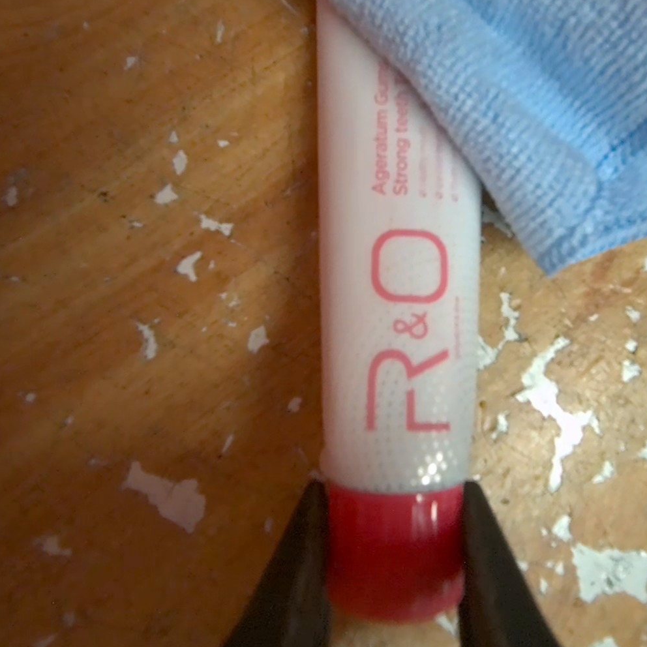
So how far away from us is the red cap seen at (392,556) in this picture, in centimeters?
It's 8 cm away.
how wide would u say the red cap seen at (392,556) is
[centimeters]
Around 2 cm, I'd say.
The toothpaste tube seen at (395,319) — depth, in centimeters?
It's about 8 cm away.
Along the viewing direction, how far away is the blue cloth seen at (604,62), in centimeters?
9 cm, roughly.
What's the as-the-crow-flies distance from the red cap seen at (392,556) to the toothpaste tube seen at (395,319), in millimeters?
About 39 mm apart.
